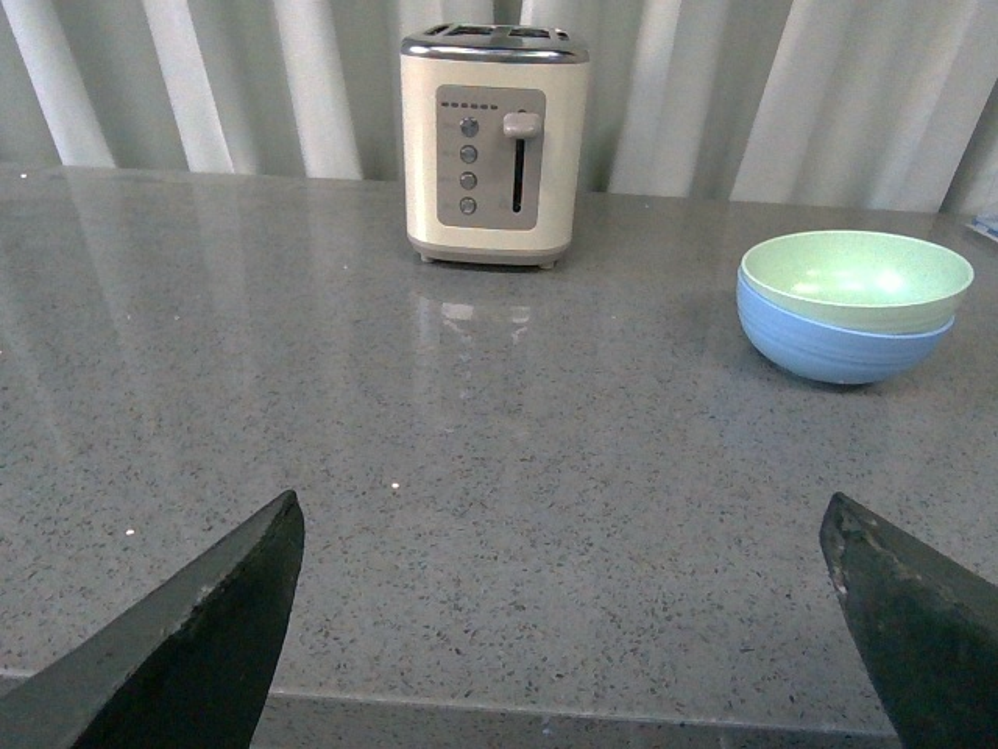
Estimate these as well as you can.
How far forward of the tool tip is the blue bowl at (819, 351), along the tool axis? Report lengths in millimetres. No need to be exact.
Close to 260 mm.
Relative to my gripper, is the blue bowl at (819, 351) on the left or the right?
right
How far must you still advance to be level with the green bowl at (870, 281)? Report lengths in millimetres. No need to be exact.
Estimated 348 mm.
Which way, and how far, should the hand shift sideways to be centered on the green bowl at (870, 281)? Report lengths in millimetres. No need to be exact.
263 mm right.
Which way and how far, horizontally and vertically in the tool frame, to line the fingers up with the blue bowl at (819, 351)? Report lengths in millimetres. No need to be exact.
It's 188 mm right and 103 mm down in the gripper's frame.
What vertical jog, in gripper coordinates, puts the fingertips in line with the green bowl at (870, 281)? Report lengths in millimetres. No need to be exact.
You'd move 91 mm down.
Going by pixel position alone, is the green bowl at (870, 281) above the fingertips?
Yes.
